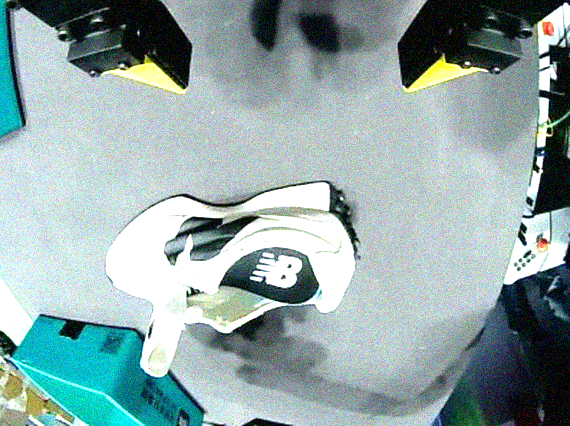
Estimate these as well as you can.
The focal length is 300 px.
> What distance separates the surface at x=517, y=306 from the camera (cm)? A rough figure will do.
105 centimeters
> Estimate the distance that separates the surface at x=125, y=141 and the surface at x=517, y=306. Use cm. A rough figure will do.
154 centimeters
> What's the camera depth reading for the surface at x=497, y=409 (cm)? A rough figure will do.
249 centimeters
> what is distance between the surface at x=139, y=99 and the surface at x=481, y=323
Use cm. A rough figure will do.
60 centimeters
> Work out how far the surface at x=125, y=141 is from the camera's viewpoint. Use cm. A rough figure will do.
29 centimeters
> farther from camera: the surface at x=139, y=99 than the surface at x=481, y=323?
No
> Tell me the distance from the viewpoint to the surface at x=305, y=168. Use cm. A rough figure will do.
30 centimeters
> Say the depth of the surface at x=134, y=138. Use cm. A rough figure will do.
29 centimeters
